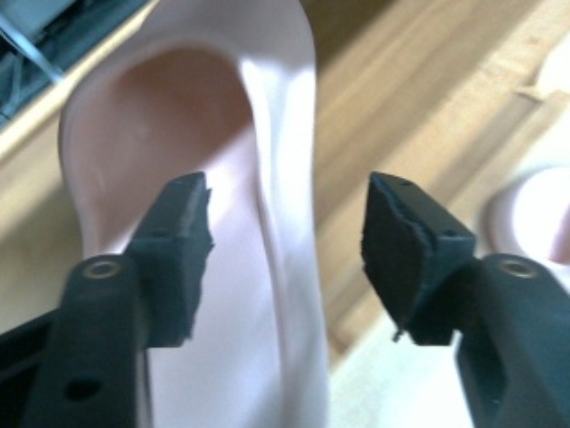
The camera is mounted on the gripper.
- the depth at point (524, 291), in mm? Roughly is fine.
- about 72 mm
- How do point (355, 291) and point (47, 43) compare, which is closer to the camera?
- point (355, 291)
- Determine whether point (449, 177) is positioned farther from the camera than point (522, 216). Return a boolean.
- true
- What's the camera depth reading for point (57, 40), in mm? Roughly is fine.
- about 1793 mm
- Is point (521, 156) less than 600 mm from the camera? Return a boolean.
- true
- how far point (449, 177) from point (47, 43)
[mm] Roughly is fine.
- about 2024 mm
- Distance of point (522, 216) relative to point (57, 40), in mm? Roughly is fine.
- about 2135 mm
